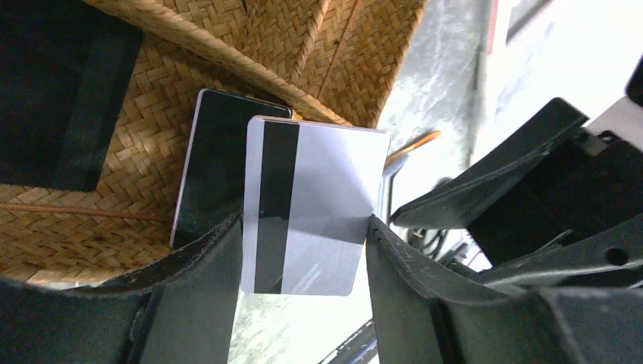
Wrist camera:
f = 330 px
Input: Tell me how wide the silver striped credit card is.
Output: About 5.4 centimeters
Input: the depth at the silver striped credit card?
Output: About 13.0 centimeters
